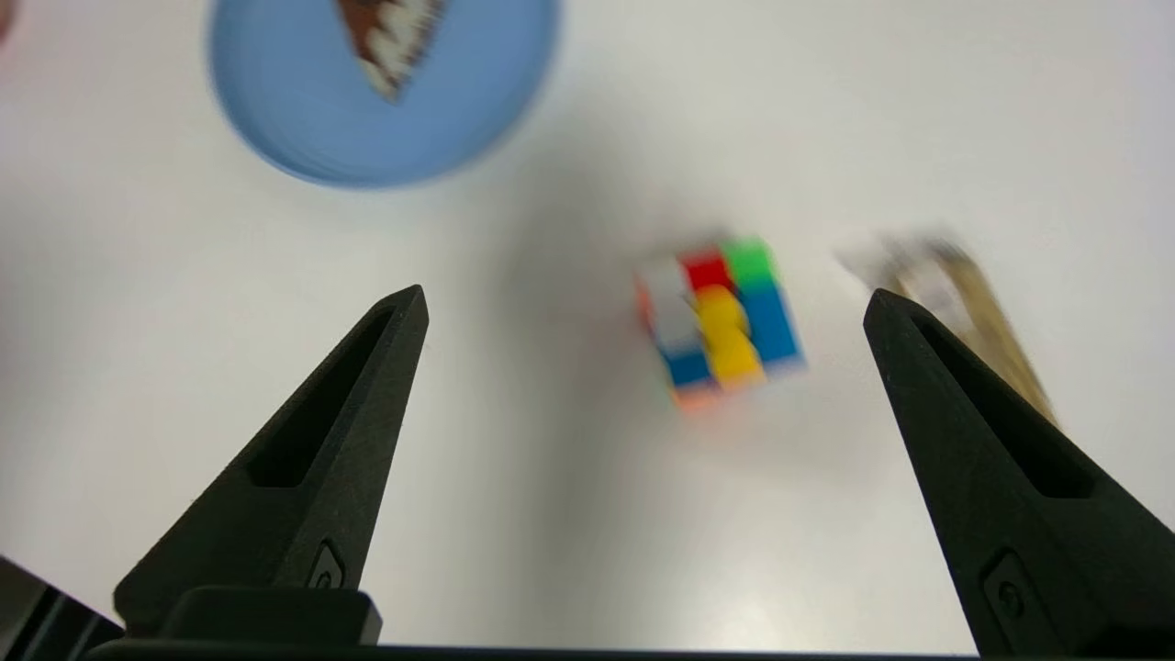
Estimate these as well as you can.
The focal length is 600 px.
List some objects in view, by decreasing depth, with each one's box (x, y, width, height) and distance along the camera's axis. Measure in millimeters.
1. blue plate: [209, 0, 349, 187]; 354 mm
2. colorful puzzle cube: [636, 239, 164, 169]; 251 mm

